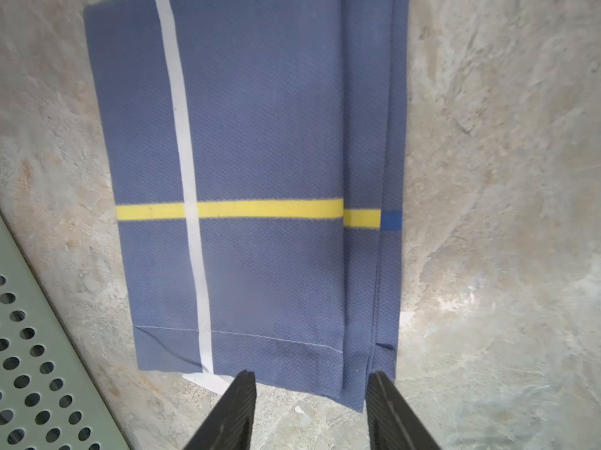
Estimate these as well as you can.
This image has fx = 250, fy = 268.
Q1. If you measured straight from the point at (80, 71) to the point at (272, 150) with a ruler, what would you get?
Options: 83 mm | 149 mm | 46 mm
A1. 149 mm

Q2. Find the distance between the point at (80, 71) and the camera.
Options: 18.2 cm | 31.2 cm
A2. 18.2 cm

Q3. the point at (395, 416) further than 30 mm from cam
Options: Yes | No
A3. Yes

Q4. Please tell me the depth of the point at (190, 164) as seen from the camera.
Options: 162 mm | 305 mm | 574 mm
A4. 162 mm

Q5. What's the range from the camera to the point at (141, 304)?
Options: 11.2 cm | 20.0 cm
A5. 20.0 cm

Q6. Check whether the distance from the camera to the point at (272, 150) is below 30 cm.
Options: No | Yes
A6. Yes

